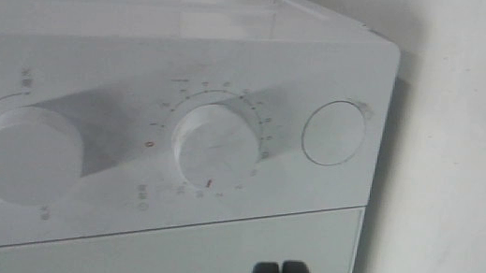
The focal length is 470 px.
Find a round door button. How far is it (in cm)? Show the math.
Position in the image: (332, 134)
Edge pixels: (333, 102), (333, 165)
Apparent size = 165 - 102 = 63 px
True size: about 3.4 cm
Depth = focal length * true size / apparent size = 470 * 3.4 / 63 = 25.4 cm
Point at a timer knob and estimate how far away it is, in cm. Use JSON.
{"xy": [218, 147], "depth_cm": 20.2}
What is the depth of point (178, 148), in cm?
20.0
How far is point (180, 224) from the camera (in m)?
0.23
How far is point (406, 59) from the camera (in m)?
0.25
